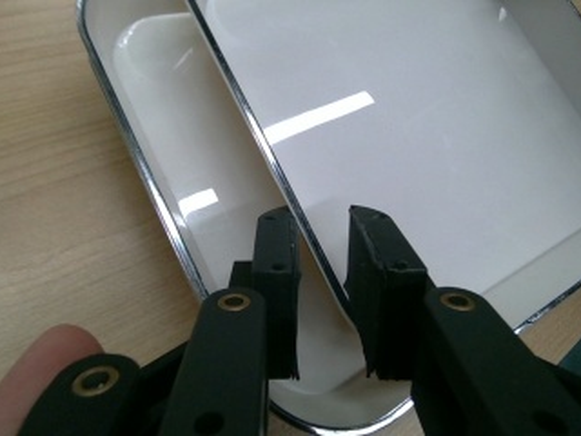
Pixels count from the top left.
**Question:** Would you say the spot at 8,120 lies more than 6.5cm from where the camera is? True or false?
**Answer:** true

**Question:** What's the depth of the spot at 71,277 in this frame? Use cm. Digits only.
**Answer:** 10.9

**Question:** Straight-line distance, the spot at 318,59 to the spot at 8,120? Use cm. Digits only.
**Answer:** 11.6

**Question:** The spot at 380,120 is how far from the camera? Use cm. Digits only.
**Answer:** 16.7

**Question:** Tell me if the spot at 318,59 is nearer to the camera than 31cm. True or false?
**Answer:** true

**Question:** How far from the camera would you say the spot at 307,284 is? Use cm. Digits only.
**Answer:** 11.9

